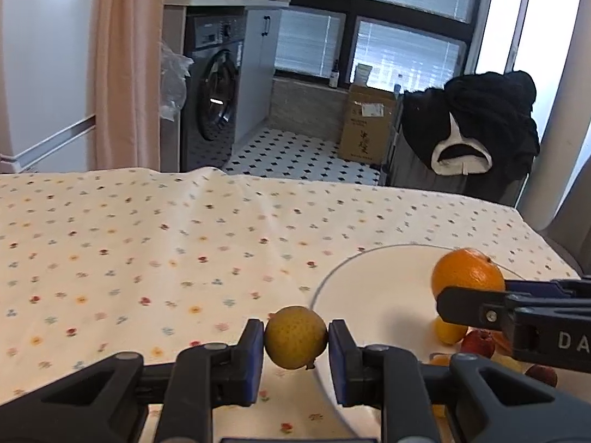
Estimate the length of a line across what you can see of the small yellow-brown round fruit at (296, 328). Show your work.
True size ≈ 2.5 cm
Endpoints: (296, 305), (296, 369)
Size in pixels = 369 − 305 = 64 px
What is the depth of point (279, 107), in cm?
269.7
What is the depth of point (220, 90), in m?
1.762
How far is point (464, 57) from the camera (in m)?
2.341
